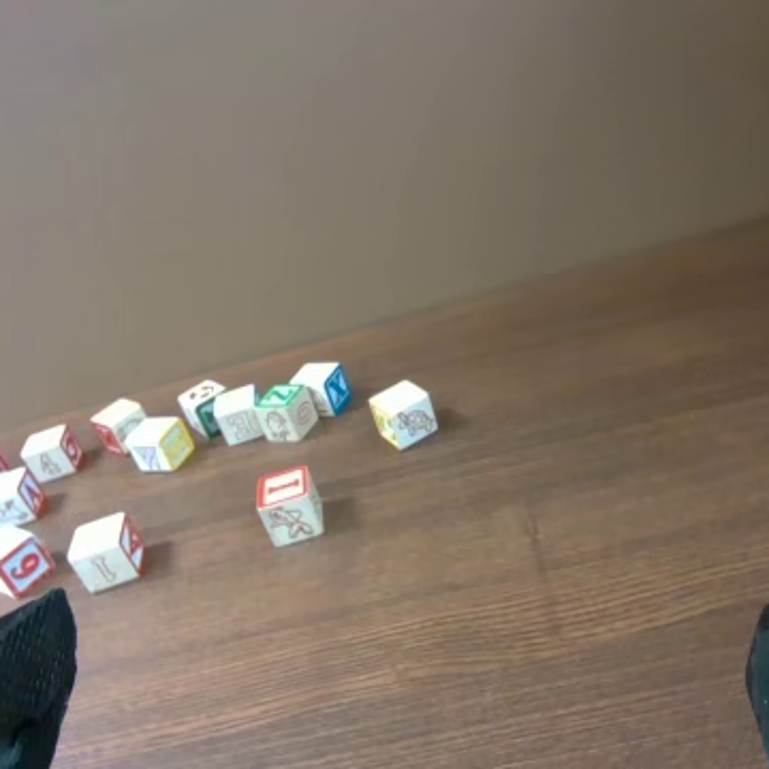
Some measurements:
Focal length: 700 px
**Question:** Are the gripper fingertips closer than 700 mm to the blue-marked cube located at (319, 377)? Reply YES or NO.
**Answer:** YES

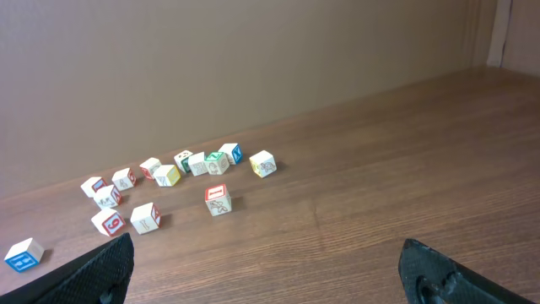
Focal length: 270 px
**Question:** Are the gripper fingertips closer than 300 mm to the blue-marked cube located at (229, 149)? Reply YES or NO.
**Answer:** NO

